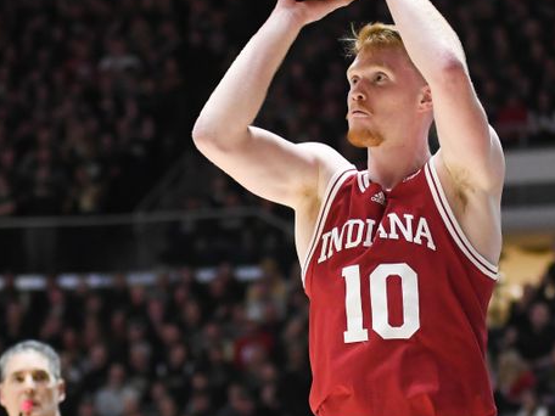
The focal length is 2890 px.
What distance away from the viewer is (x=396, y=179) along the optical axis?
27.1 feet

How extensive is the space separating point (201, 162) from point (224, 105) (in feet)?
81.4

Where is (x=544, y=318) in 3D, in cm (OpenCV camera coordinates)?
(221, 91, 2391)

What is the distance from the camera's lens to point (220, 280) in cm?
2776

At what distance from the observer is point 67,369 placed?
26.3 metres

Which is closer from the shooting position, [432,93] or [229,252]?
[432,93]

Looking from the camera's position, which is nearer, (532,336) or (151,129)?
(532,336)

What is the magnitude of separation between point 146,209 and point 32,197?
1.47 meters

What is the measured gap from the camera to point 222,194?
102 ft

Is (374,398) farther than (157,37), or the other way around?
(157,37)

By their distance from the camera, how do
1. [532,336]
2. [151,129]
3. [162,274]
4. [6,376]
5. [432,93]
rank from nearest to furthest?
[432,93]
[6,376]
[532,336]
[162,274]
[151,129]

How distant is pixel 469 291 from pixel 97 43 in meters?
32.0

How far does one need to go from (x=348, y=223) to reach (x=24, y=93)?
96.4 ft

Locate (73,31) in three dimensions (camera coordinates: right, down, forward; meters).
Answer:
(-2.81, -2.44, 39.75)

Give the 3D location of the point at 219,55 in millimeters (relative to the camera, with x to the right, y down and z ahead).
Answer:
(-749, -1978, 37384)

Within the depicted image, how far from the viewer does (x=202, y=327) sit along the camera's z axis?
27196 millimetres

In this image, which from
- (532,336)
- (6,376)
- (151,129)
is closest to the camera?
(6,376)

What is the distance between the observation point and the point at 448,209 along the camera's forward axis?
782 centimetres

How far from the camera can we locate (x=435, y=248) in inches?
306

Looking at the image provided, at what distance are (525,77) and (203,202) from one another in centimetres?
449

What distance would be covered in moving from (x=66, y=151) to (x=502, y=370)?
11883 millimetres

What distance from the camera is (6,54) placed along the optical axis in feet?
126

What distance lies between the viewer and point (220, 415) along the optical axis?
2405 cm
